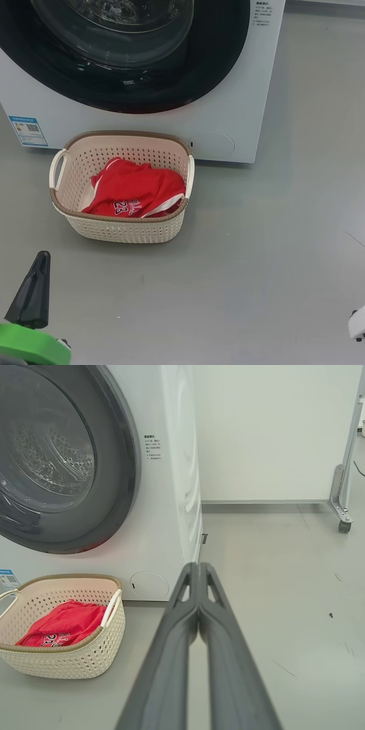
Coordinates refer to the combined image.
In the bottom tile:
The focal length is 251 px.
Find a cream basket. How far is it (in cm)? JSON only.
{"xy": [66, 664], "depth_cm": 50.3}
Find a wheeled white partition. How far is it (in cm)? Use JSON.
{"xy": [339, 467], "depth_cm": 96.6}
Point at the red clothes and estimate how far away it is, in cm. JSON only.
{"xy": [63, 623], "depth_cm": 56.0}
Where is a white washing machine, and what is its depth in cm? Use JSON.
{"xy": [173, 491], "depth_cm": 51.4}
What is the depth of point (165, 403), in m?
0.425
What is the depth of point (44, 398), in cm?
42.6
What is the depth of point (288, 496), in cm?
107.8
